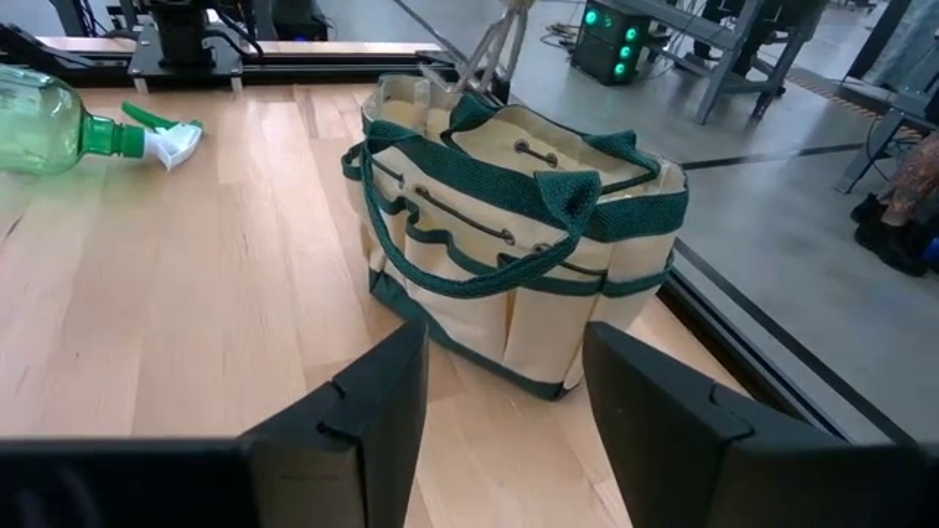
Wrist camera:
What's the along-axis gap between the gripper tips and the bag near x=505, y=264?
roughly 5.4 inches
Verify: TCP axis passes within 0.82 inches of the bag near x=505, y=264. True or false?
false
